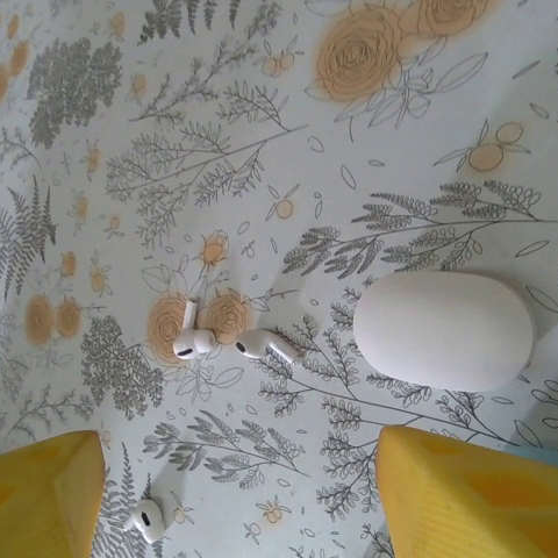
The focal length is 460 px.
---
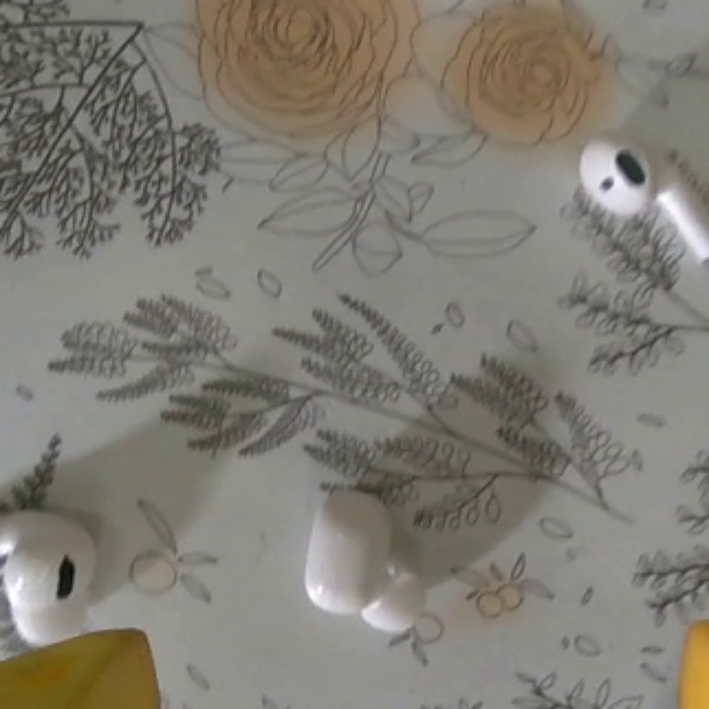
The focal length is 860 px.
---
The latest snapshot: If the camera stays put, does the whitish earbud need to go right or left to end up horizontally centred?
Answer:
left
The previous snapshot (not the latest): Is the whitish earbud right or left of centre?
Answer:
left
